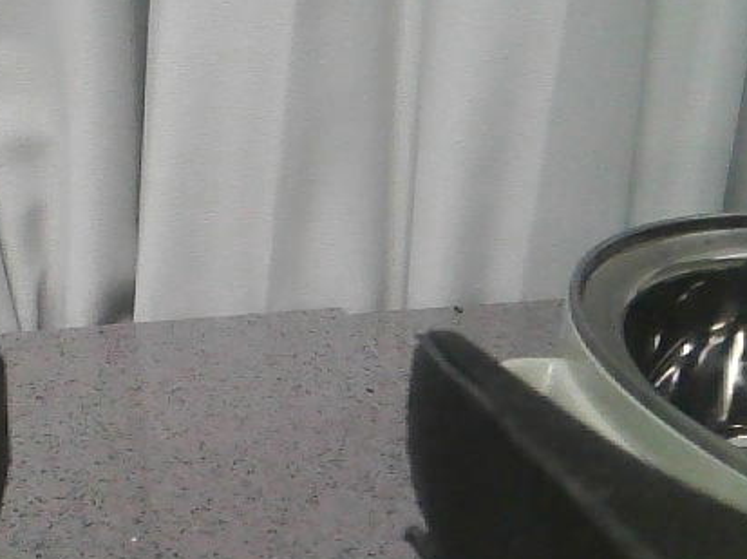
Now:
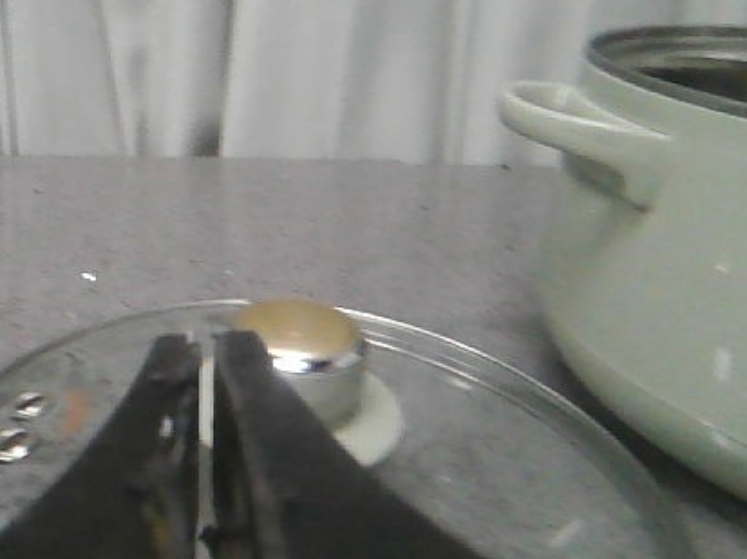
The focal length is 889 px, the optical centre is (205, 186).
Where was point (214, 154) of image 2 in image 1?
[127, 318]
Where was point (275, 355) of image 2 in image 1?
out of view
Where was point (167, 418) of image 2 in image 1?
on the gripper
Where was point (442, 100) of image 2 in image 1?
[386, 240]
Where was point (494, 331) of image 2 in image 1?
out of view
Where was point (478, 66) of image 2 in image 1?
[423, 203]
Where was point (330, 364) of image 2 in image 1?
out of view
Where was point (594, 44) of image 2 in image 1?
[585, 277]
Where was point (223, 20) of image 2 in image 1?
[132, 170]
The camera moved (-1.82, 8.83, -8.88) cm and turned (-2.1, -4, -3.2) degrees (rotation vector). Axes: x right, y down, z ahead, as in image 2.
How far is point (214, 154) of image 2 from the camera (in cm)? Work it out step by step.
Match in image 1: (127, 318)
Lens distortion: small
Without the rotation = (127, 318) rotated by (2.1, 4, 3.2) degrees = (183, 282)
Shift in y = 282 − 154 = 128 px
Pixels from centre = 282 − 186 = 96 px
Depth = (focal length × move down − pixels from centre × move ahead) ÷ shift = (889 × 8.83 − 96 × (-8.88)) ÷ 128 = (7849.87 − (-852.48)) ÷ 128 = 8702.35 ÷ 128 = 68.0 cm
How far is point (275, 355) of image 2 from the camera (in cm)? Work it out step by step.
Match in image 1: out of view, so can't triangulate
Depth by eye ≈ 27.0 cm
